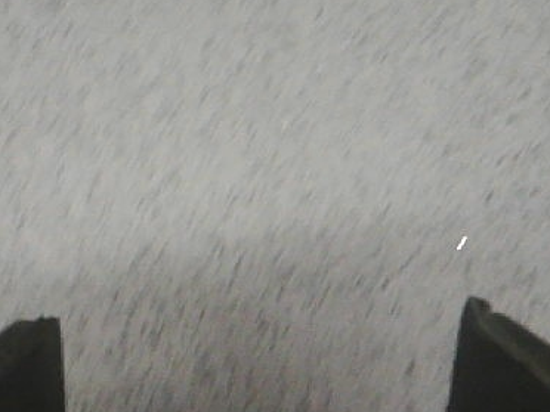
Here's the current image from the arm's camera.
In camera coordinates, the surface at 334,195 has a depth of 12 in.
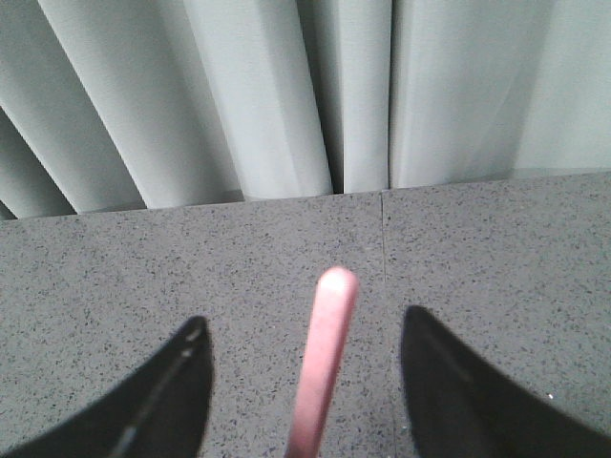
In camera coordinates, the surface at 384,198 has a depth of 16 in.
